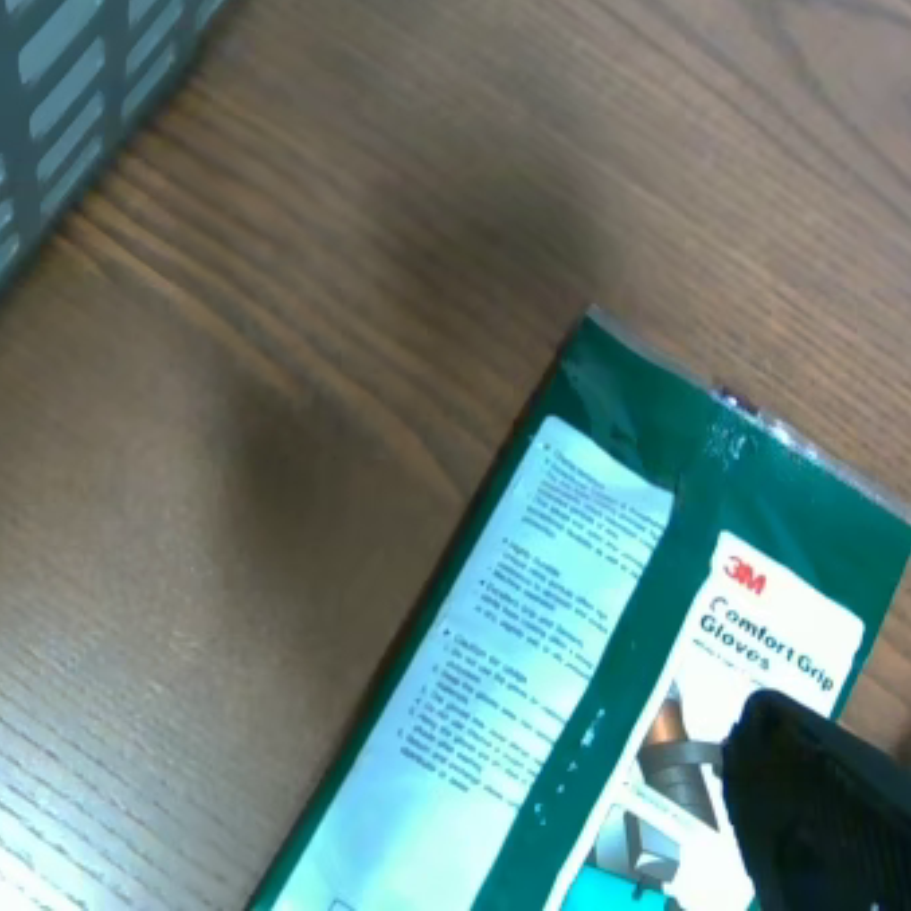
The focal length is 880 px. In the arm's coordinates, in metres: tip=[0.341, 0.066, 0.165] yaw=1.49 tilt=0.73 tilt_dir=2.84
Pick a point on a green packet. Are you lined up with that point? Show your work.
Green packet: at (673, 565)
Where the gripper would land if lowered vertically: (228, 680)
Error right in the image: about 0.140 m
Error up in the image: about 0.035 m
Image right, in the arm's axes = (cos(yaw), sin(yaw)) = (cos(1.49), sin(1.49)) = (0.081, 0.997)
Image up, in the arm's axes = (-sin(yaw), cos(yaw)) = (-0.997, 0.081)
Move = error right * image right + error up * image up = 0.140 * (0.081, 0.997) + 0.035 * (-0.997, 0.081) = (-0.024, 0.142) m
Target = tip + move = (0.341, 0.066) + (-0.024, 0.142) = (0.317, 0.208) m
Distance to move = sqrt((-0.024)^2 + 0.142^2) = 0.144 m
Lined up (within 0.02 m)? 0.144 >= 0.02, so no
